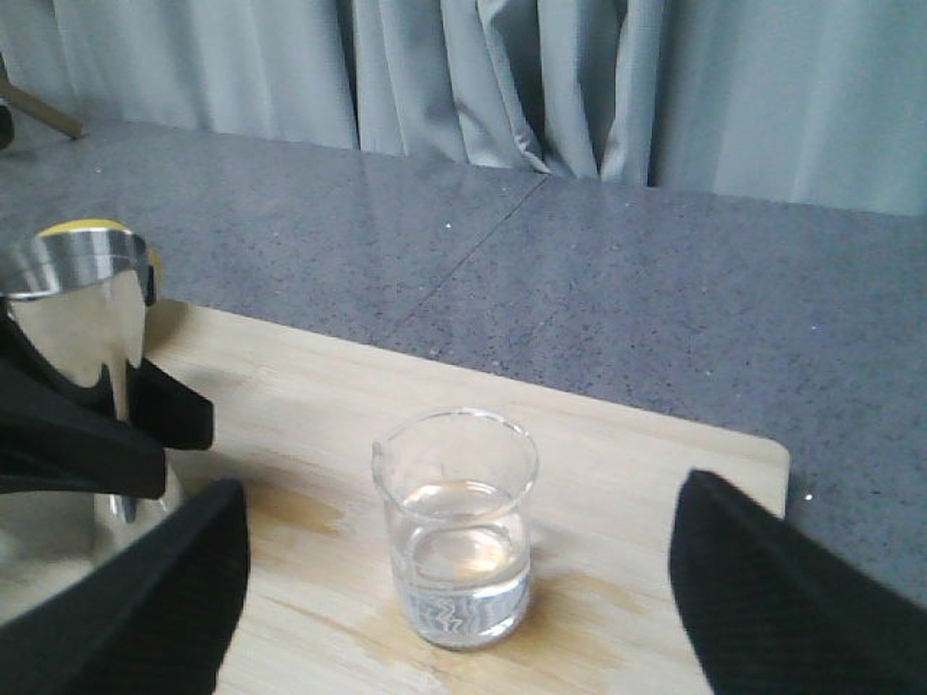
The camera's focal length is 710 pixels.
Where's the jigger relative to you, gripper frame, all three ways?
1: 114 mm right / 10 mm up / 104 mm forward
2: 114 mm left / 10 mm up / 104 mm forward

2

